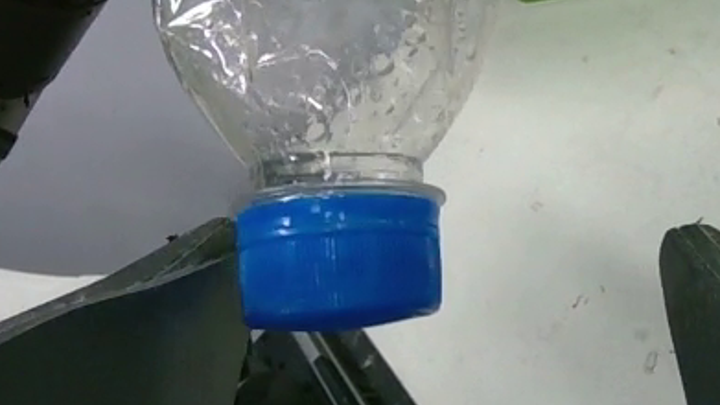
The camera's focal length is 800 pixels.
The cap at x=336, y=249 — how wide is it in reality? Answer in mm. Answer in a sentence.

Measured across, the cap at x=336, y=249 comes to 19 mm.

How long is the cap at x=336, y=249 in actual size? Answer in mm. Answer in a sentence.

The span of the cap at x=336, y=249 along its longest direction is 28 mm.

In this picture, how far from the camera is the cap at x=336, y=249? Answer in mm. Answer in a sentence.

The distance from the camera to the cap at x=336, y=249 is 107 mm.

